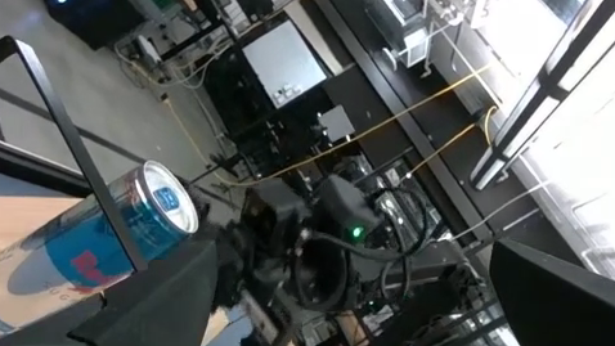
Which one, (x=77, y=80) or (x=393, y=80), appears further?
(x=393, y=80)

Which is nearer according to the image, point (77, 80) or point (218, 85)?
point (77, 80)

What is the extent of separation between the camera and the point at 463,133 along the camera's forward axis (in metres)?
4.268

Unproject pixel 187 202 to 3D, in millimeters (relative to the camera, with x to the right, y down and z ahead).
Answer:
(-77, 19, 268)

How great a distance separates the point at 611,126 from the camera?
287.5 centimetres

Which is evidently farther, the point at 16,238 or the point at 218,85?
the point at 218,85

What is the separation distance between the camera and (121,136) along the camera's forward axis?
2.613m

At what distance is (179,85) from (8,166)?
3912 millimetres

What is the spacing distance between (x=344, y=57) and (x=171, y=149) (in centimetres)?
203.6

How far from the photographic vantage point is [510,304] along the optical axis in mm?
95

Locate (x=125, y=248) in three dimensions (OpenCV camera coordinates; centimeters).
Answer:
(-8.0, 3.4, 18.4)

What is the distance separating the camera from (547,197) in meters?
3.985

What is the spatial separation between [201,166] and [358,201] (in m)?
3.510

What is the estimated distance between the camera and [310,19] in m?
4.319

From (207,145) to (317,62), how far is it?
1370 millimetres

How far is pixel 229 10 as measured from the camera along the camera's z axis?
11.560 feet

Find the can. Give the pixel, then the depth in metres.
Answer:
(81, 254), 0.236 metres

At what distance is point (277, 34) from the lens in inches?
161.19
